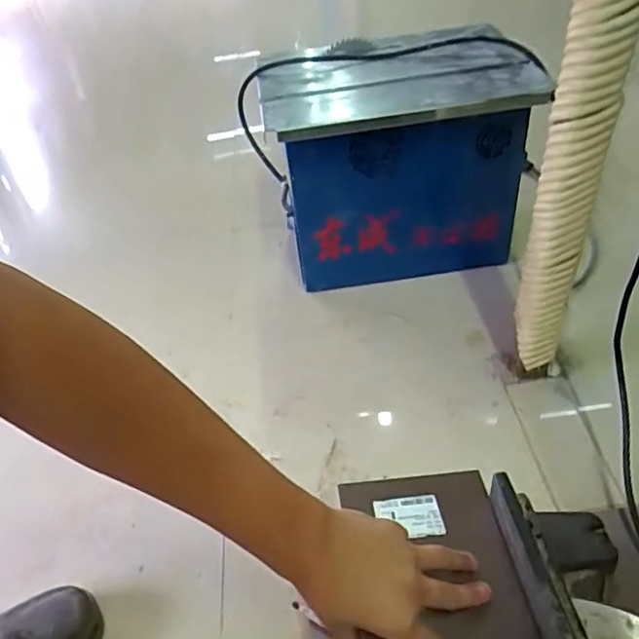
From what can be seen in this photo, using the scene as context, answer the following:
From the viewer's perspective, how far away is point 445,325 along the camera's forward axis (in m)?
0.93

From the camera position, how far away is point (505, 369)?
0.84m

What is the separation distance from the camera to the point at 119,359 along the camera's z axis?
1.212 ft

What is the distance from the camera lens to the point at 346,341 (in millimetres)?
907

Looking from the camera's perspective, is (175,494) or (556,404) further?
(556,404)

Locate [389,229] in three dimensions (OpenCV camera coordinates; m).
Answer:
(0.111, -0.144, 0.946)

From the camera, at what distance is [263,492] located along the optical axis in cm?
40.2

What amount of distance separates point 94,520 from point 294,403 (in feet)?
0.95

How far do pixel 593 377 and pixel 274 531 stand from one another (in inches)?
22.25

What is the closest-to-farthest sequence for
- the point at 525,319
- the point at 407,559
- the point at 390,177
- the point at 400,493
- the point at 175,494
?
1. the point at 175,494
2. the point at 407,559
3. the point at 400,493
4. the point at 525,319
5. the point at 390,177

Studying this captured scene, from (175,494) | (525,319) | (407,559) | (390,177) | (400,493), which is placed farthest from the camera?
(390,177)

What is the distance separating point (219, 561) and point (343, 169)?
1.837ft

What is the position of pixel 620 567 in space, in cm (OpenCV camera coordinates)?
(29.8, 24.6, 58.8)

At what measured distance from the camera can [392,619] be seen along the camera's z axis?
42.3cm

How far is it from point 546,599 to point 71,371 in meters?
0.39

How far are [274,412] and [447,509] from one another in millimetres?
312

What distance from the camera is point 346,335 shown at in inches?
36.14

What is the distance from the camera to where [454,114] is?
799mm

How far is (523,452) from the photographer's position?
2.420 ft

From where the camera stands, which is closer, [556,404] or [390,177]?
[556,404]

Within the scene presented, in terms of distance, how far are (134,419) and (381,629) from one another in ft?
0.76

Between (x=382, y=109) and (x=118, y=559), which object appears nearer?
(x=118, y=559)

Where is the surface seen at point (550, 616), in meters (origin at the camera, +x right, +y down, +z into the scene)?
(0.174, 0.223, 0.445)
